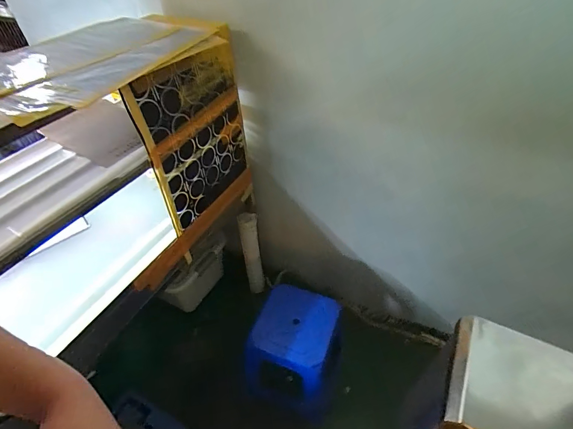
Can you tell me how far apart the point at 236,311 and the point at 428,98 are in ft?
4.255

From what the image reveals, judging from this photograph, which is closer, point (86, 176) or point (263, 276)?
point (86, 176)

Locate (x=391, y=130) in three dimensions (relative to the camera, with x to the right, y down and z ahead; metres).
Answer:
(0.367, -0.295, 1.161)

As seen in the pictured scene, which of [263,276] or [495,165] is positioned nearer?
[495,165]

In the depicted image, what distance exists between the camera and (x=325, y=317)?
112.8cm

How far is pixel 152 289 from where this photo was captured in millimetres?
969

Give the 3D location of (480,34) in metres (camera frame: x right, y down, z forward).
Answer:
(0.506, -0.468, 0.861)

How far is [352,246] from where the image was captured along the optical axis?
1497 millimetres

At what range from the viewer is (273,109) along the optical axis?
3.593 ft

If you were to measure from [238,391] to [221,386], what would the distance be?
8.7 cm

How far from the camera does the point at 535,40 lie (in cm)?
83.6

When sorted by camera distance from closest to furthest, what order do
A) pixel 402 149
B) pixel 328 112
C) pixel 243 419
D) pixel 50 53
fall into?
pixel 50 53 → pixel 328 112 → pixel 402 149 → pixel 243 419

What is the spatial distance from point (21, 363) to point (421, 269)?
134.7cm

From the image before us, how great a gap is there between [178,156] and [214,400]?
126.0cm

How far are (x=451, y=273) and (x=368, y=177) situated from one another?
513 millimetres

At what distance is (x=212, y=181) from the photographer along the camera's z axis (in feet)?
3.450

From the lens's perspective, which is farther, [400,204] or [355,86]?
[400,204]

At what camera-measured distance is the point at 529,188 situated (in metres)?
1.093

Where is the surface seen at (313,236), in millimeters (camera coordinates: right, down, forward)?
(124, 104, 1539)

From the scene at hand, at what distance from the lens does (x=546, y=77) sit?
2.927ft

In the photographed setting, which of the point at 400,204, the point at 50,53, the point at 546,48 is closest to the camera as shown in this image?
the point at 50,53

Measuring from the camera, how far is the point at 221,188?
3.634ft

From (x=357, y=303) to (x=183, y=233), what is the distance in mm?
928
